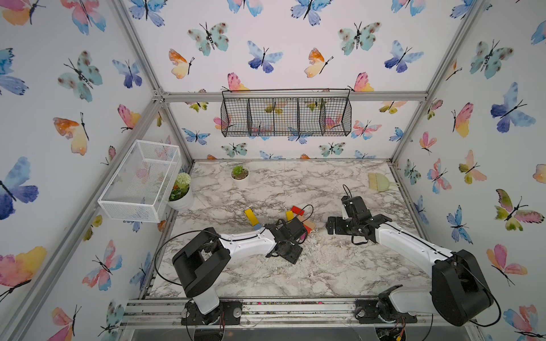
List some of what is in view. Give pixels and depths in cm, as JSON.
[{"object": "yellow block long", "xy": [254, 221], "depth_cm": 98.3}, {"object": "small potted succulent", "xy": [240, 174], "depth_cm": 105.8}, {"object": "aluminium front rail", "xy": [337, 310], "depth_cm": 76.3}]
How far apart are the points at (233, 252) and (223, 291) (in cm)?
42.4
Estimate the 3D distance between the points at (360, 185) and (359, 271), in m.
0.438
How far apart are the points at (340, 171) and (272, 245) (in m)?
0.722
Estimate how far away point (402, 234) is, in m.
0.555
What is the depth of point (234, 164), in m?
1.219
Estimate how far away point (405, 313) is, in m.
0.746
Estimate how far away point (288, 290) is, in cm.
80.7
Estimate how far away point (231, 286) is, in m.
0.818
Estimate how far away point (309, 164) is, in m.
1.221
